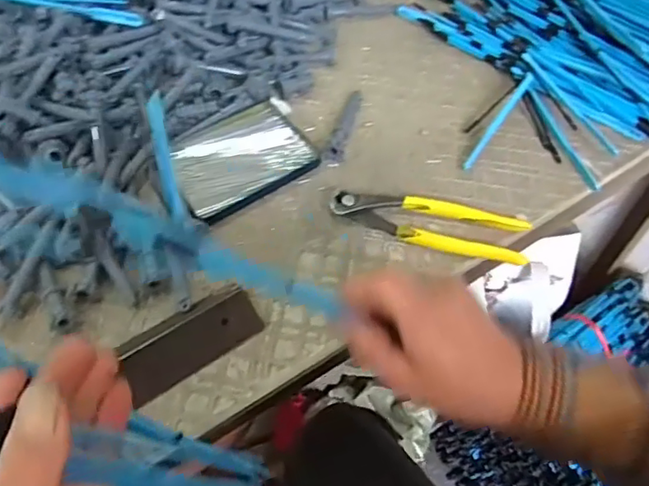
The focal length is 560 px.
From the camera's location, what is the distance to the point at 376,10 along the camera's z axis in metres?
0.661

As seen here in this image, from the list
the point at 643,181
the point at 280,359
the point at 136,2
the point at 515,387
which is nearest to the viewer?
the point at 515,387

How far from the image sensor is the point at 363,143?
530mm

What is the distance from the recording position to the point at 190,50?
0.574 metres

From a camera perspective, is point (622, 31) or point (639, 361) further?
point (639, 361)

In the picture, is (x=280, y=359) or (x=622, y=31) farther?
(x=622, y=31)

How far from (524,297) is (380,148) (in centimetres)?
44.8

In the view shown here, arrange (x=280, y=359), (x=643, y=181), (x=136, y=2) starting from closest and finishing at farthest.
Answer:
1. (x=280, y=359)
2. (x=136, y=2)
3. (x=643, y=181)

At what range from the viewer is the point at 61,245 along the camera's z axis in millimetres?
441

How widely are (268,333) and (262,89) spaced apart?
0.258 meters

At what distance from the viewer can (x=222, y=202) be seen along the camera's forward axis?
1.590 ft

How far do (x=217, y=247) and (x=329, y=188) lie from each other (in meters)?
0.112

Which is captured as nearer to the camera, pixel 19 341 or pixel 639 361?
pixel 19 341

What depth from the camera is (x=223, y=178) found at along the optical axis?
50.1cm

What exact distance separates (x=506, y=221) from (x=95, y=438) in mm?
350

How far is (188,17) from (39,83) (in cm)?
16.2

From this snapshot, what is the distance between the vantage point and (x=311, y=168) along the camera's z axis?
51.3 centimetres

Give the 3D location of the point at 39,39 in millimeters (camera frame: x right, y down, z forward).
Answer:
(-262, -188, 519)

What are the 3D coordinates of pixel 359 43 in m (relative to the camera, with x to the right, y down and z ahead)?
(0.040, -0.224, 0.620)

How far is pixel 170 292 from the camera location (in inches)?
17.21

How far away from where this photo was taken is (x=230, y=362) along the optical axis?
40.9 cm

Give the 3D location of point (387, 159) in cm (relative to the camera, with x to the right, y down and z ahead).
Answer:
(6.0, -7.9, 52.3)

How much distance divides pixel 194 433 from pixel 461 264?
242 mm
